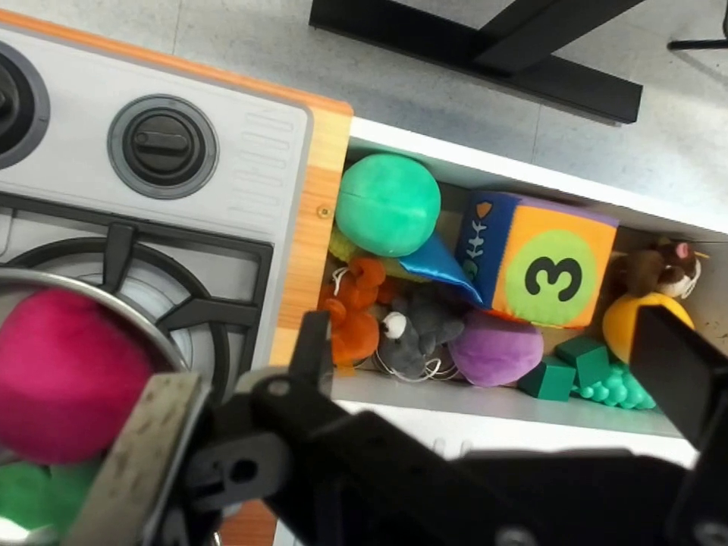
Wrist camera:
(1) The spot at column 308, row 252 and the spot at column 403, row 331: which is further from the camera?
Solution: the spot at column 403, row 331
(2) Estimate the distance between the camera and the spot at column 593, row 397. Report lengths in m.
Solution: 0.410 metres
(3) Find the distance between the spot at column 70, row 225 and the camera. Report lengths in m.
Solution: 0.270 metres
